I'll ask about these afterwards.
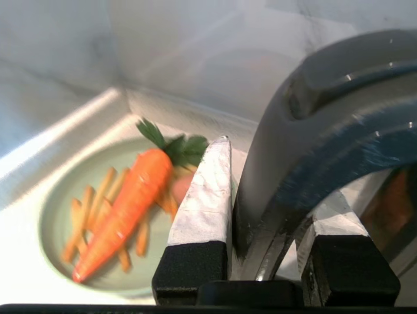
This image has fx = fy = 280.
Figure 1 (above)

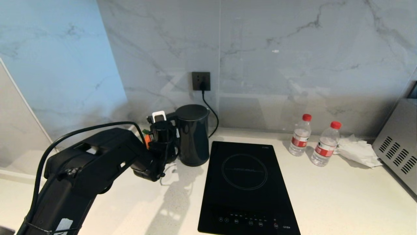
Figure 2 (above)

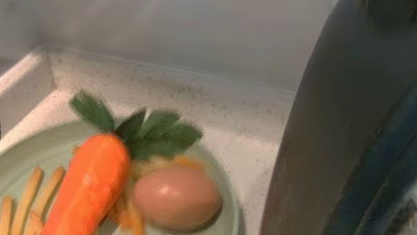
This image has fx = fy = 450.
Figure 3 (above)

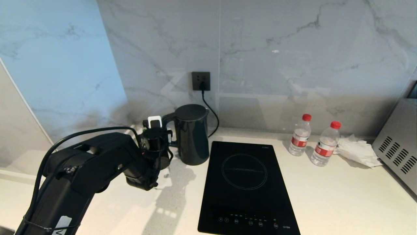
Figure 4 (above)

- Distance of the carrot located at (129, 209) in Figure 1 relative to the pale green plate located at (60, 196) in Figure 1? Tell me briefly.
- My estimate is 9.6 centimeters.
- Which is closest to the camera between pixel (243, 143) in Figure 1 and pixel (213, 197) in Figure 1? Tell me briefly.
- Pixel (213, 197) in Figure 1 is the nearer one.
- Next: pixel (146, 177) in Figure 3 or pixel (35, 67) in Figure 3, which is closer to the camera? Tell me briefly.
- Pixel (146, 177) in Figure 3 is nearer.
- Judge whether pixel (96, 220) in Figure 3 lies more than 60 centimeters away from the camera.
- No
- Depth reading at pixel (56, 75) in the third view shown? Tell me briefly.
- It's roughly 46.1 centimeters from the lens.
